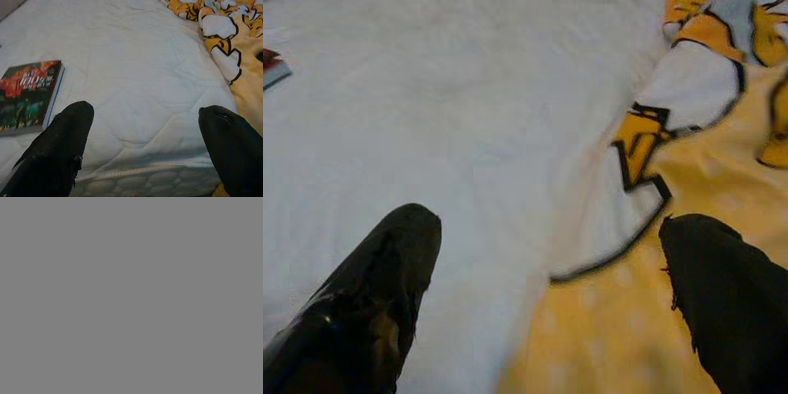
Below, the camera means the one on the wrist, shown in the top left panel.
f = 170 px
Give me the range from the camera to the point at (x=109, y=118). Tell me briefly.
The depth at the point at (x=109, y=118) is 33.0 cm.
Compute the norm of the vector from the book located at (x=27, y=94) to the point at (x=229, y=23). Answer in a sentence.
The distance of the book located at (x=27, y=94) from the point at (x=229, y=23) is about 52.1 cm.
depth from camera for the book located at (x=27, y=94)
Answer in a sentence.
The book located at (x=27, y=94) is at a depth of 35.6 cm.
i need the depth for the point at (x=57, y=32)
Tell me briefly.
The depth at the point at (x=57, y=32) is 59.0 cm.
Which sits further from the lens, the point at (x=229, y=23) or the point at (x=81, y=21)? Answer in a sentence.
Measured from the camera, the farther of the point at (x=81, y=21) and the point at (x=229, y=23) is the point at (x=81, y=21).
